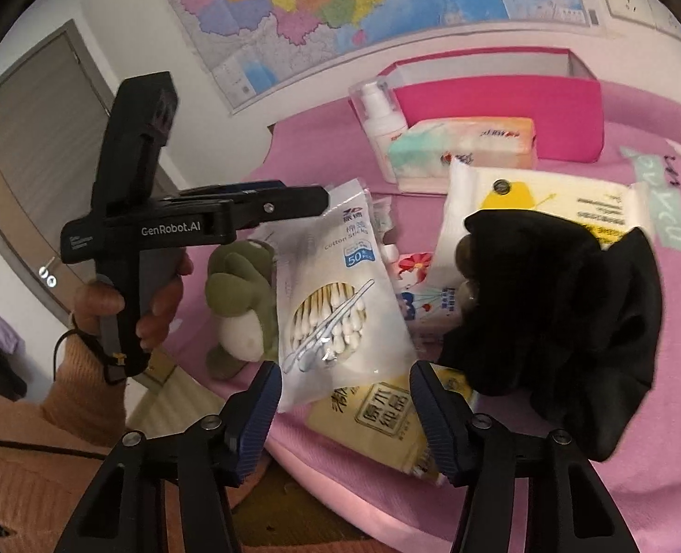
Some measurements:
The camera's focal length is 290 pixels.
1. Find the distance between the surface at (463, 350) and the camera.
The estimated depth of the surface at (463, 350) from the camera is 11.5 cm.
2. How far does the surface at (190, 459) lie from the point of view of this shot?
Looking through the camera, the surface at (190, 459) is about 5.6 cm away.
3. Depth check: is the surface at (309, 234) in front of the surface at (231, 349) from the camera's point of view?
nope
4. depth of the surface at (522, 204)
The distance from the camera to the surface at (522, 204) comes out to 12.7 cm.
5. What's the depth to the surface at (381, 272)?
The photo places the surface at (381, 272) at a depth of 15.1 cm.
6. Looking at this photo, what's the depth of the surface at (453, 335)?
From the lens, the surface at (453, 335) is about 12.5 cm away.
